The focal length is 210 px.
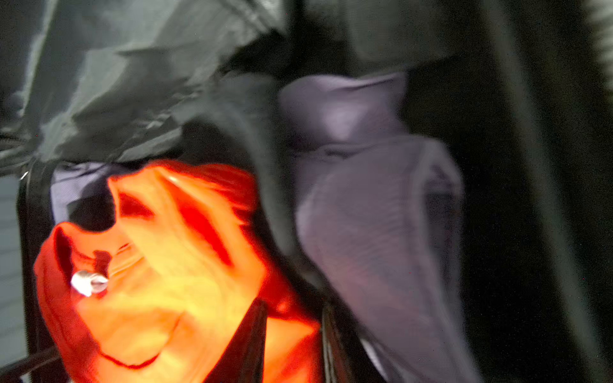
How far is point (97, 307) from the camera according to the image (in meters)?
0.131

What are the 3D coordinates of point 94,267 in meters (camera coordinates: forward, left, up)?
(0.146, 0.137, -0.052)

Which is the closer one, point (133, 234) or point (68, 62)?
point (133, 234)

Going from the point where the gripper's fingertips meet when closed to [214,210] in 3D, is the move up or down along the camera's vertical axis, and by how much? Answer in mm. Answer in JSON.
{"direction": "up", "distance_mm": 43}

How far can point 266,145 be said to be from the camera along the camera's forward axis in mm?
76

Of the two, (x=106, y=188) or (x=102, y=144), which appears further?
(x=106, y=188)

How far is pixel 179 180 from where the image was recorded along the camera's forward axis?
0.248 ft

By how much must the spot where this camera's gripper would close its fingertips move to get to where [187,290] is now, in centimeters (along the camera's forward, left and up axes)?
(0.2, 4.8, 0.7)

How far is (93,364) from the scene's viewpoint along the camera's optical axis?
148 millimetres

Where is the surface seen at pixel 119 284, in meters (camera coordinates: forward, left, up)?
(0.120, 0.098, -0.051)

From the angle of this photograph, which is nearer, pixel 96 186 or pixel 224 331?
pixel 224 331

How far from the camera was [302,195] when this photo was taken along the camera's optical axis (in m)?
0.073

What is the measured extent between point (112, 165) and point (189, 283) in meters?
0.199

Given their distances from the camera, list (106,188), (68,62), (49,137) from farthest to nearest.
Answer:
(106,188) > (49,137) > (68,62)

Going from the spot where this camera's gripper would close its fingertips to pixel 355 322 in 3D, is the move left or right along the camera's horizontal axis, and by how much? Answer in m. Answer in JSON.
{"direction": "right", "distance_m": 0.021}

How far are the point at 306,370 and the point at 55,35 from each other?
202mm

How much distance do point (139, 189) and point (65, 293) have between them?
0.157 metres

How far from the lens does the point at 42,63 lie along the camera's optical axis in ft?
0.425

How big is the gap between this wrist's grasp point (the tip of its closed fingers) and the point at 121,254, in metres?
0.106

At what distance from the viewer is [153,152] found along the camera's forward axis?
0.207m

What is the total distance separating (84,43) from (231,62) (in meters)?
0.077

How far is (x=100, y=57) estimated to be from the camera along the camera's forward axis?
11.4 centimetres

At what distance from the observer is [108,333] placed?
0.134 meters

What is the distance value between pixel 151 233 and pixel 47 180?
0.226 m

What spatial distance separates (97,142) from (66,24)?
3.64 inches

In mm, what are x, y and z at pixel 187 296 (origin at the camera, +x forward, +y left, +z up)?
(99, 50, -47)

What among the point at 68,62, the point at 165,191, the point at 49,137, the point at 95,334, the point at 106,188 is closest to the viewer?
the point at 165,191
